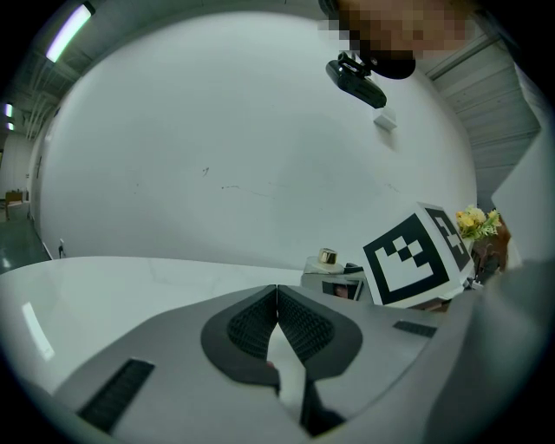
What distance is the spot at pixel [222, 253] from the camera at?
12.6 inches.
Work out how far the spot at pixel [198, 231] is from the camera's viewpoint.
12.1 inches.
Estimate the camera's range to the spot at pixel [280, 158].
12.2 inches.
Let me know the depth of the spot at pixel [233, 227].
12.4 inches.
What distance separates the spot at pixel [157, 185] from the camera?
11.1 inches.
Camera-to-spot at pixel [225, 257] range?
12.6 inches.
